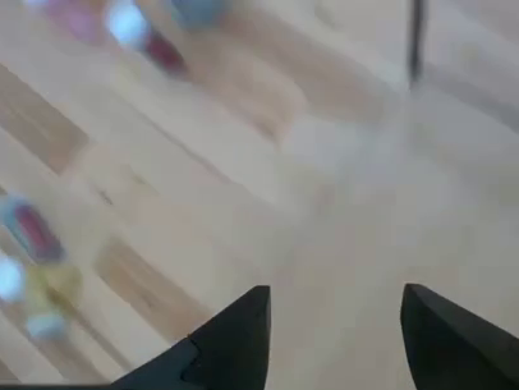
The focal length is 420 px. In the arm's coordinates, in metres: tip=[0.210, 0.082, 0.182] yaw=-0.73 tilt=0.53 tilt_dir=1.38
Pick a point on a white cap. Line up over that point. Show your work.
White cap: at (5, 275)
Where the gripper would land: (387, 285)
Offset right in the image ≈ -0.265 m
Offset up in the image ≈ 0.003 m
Image right, in the arm's axes = (cos(yaw), sin(yaw)) = (cos(-0.73), sin(-0.73)) = (0.745, -0.667)
Image up, in the arm's axes = (-sin(yaw), cos(yaw)) = (0.667, 0.745)
Move = offset right × image right + offset up × image up = -0.265 × (0.745, -0.667) + 0.003 × (0.667, 0.745) = (-0.195, 0.179) m
Target = tip + move = (0.210, 0.082) + (-0.195, 0.179) = (0.015, 0.261) m
Length of the move = √((-0.195)² + 0.179²) = 0.265 m
Already lined up (within 0.02 m)? 0.265 ≥ 0.02, so no
